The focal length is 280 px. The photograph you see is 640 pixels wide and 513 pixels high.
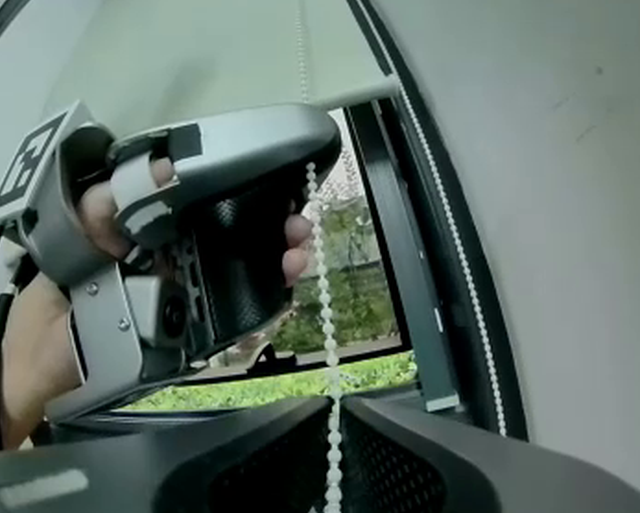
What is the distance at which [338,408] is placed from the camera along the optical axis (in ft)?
0.322

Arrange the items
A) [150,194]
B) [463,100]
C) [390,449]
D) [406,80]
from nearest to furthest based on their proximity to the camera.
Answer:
[390,449], [150,194], [463,100], [406,80]

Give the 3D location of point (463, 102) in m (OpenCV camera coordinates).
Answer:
(0.110, -0.121, 0.187)

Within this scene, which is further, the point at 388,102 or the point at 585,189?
the point at 388,102

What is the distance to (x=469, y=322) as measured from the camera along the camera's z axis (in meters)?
0.218

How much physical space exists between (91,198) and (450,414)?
322 mm

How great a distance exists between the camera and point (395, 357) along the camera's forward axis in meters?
0.577

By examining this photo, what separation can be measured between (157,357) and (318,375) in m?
0.579

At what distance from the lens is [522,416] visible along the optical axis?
0.593ft

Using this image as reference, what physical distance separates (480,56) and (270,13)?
387mm

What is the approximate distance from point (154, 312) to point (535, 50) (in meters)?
0.200

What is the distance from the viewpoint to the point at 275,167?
0.400 feet

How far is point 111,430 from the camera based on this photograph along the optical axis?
12.75 inches

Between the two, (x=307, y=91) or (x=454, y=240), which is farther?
(x=307, y=91)

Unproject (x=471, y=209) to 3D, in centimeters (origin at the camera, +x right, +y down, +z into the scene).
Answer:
(13.6, -4.4, 23.1)

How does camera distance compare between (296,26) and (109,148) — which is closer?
(109,148)

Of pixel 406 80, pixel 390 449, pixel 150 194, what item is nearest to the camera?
pixel 390 449

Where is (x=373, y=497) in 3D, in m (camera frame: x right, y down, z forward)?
(0.017, 0.082, 0.076)

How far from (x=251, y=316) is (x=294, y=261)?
0.038 metres

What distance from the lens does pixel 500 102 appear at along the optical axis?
0.448 ft

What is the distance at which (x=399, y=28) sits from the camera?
10.58 inches

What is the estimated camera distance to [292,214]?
151 millimetres

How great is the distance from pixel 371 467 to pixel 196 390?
32.11 inches
